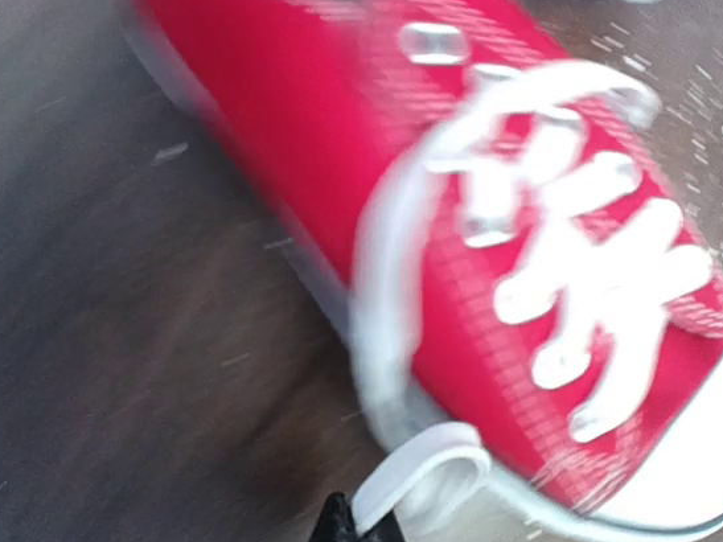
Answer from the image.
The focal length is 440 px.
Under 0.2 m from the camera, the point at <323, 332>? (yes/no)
Yes.
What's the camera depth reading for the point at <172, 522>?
Around 0.114 m.
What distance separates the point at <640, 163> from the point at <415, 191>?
Around 0.053 m.
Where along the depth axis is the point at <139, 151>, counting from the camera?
Around 0.125 m.
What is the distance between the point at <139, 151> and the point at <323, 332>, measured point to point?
Around 0.081 m.
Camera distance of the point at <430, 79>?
Around 0.080 m.
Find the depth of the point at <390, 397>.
Around 0.093 m.
